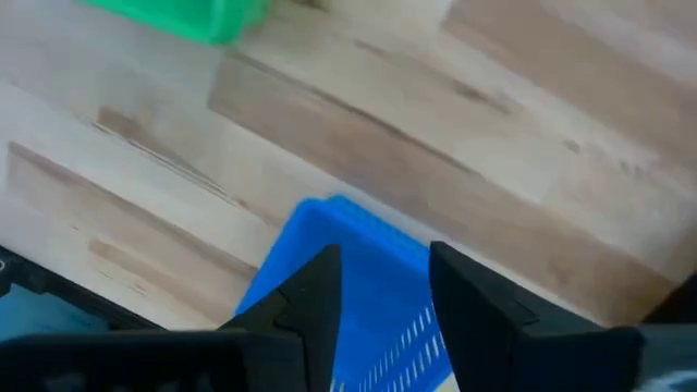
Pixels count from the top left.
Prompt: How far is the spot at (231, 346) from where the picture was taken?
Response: 0.034 m

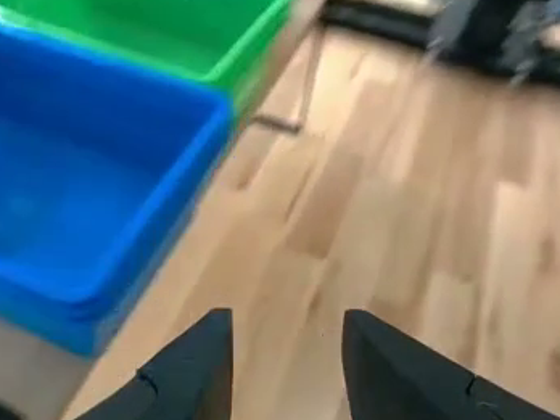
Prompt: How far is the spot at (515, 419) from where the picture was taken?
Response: 0.063 m

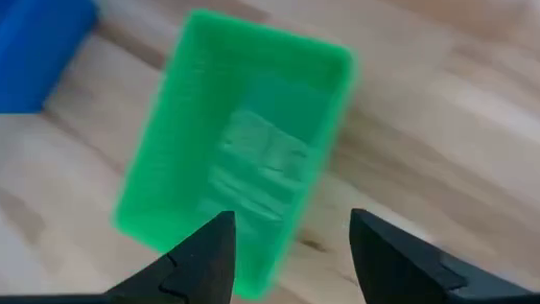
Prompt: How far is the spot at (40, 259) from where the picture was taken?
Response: 0.321 m

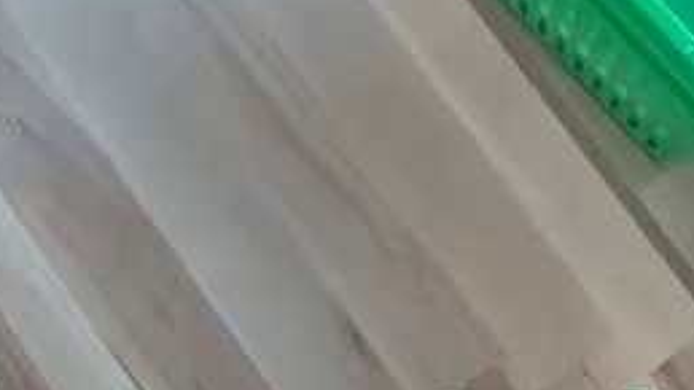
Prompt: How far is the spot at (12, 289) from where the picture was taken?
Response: 0.375 m

